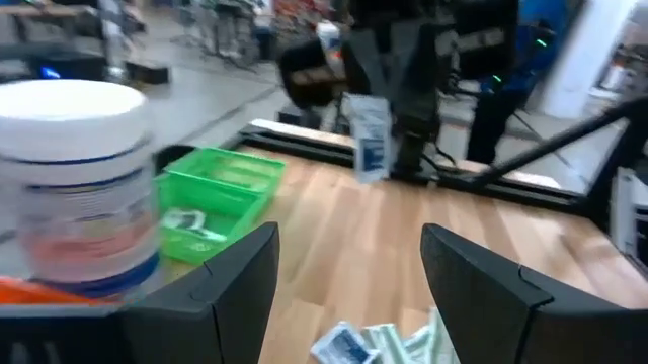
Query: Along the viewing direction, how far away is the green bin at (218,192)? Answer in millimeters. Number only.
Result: 484
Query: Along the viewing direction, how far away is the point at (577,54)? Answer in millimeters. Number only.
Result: 4219
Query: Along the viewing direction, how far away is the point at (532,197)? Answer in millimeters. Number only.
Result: 687
